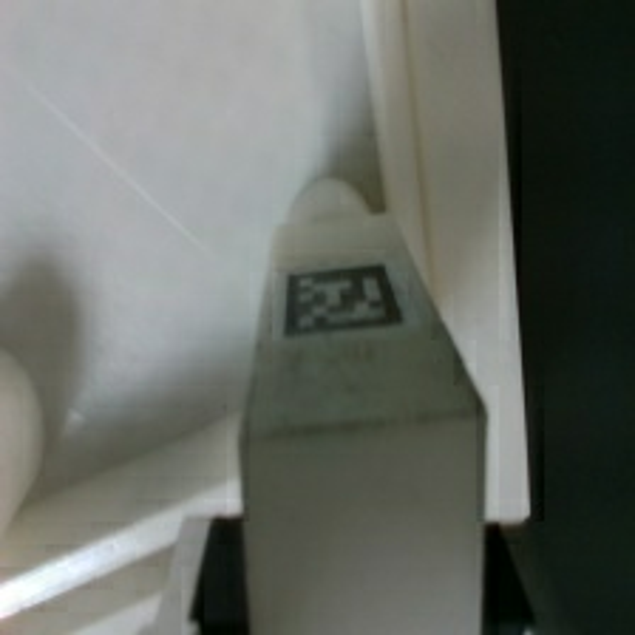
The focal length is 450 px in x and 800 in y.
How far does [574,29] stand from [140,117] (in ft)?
0.42

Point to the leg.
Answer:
(355, 398)

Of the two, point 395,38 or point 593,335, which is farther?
point 593,335

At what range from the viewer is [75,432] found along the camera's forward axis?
5.82 inches

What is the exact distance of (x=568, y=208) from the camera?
144mm

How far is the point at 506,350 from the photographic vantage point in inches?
4.79

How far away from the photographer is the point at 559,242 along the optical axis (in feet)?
0.48

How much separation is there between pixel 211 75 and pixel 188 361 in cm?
5.1

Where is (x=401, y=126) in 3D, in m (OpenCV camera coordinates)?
(0.019, -0.026, 0.110)

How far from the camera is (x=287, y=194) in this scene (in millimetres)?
137

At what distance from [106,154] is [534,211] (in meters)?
0.13

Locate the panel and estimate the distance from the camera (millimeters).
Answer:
(143, 199), 135 millimeters

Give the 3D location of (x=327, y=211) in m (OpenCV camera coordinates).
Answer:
(0.002, -0.017, 0.129)

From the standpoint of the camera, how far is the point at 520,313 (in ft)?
0.49

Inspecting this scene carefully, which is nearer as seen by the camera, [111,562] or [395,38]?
[395,38]

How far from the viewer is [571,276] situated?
0.15m

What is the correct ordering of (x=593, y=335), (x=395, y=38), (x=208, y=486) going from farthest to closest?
(x=593, y=335)
(x=208, y=486)
(x=395, y=38)

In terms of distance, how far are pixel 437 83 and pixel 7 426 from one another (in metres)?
0.13

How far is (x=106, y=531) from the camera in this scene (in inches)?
5.09
